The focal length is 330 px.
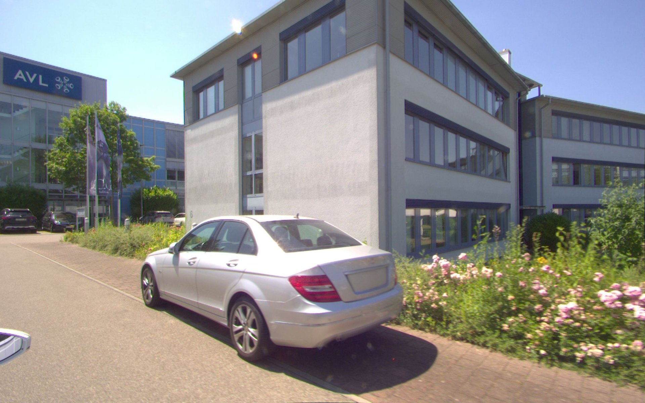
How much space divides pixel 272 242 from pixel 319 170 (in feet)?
27.0

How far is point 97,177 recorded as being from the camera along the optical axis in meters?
16.8

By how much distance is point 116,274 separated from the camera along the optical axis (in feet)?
25.7

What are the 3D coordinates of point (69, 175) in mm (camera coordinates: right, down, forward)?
(-19766, -2427, 25707)

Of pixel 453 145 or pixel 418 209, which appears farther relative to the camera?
pixel 453 145

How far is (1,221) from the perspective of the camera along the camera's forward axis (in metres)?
26.1

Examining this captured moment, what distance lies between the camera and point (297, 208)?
1234cm

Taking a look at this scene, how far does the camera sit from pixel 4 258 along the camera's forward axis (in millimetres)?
10239

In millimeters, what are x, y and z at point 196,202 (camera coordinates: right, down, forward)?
(-6986, -264, 18165)

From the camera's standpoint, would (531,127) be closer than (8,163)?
Yes

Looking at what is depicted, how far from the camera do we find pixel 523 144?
23.3m

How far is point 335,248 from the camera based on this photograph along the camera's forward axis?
356 cm

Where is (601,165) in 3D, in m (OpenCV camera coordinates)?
(21.43, -3.11, 25.33)

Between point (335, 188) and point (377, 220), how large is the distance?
6.38ft

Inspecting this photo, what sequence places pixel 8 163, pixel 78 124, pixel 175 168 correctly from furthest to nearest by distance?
pixel 175 168 > pixel 8 163 > pixel 78 124

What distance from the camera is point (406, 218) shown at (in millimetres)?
10882

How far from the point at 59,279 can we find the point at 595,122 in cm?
3289

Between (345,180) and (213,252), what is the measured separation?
23.8 ft

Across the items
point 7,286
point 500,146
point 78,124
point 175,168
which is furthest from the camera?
point 175,168

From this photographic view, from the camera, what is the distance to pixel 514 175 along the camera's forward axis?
20.3m

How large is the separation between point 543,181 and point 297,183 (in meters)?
18.8

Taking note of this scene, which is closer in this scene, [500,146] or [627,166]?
[500,146]

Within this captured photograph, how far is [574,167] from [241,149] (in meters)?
24.9
